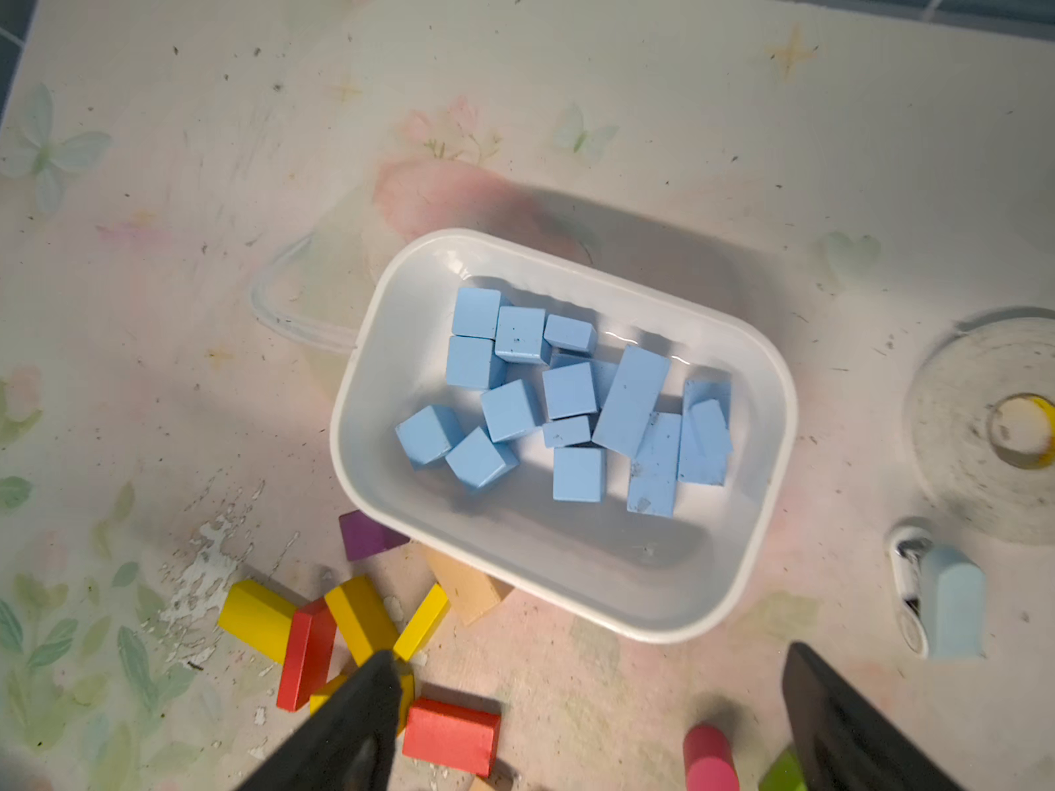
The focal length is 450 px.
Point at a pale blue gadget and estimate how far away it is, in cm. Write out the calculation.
Location: (947, 603)
Edges: (897, 596), (986, 580)
Apparent span = sqrt((986 - 897)^2 + (596 - 580)^2) = 90 px
True span: about 4.8 cm
Depth = focal length * true span / apparent span = 450 * 4.8 / 90 = 24.0 cm
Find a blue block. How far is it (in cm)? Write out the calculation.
Location: (571, 391)
Edges: (545, 395), (594, 387)
Apparent span = sqrt((594 - 545)^2 + (395 - 387)^2) = 50 px
True span: about 3.2 cm
Depth = focal length * true span / apparent span = 450 * 3.2 / 50 = 28.8 cm
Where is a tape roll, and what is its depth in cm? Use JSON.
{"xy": [1029, 430], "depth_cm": 26.6}
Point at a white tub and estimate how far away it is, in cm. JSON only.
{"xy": [544, 548], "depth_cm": 29.3}
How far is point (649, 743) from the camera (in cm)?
28.7
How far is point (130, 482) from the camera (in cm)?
35.7
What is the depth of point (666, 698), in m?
0.29
